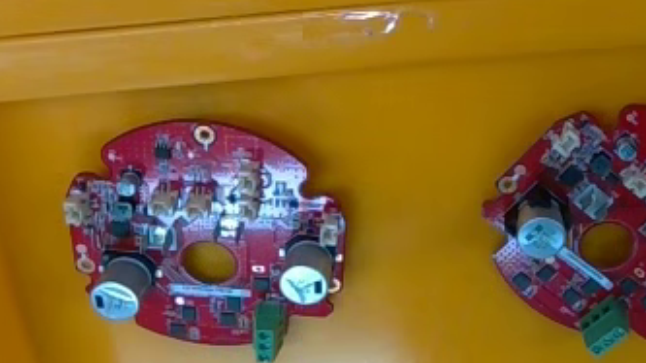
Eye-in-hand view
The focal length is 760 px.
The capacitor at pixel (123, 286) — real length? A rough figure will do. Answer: About 2 centimeters.
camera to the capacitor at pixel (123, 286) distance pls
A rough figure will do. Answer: About 24 centimeters.
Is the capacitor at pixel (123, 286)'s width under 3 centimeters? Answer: Yes.
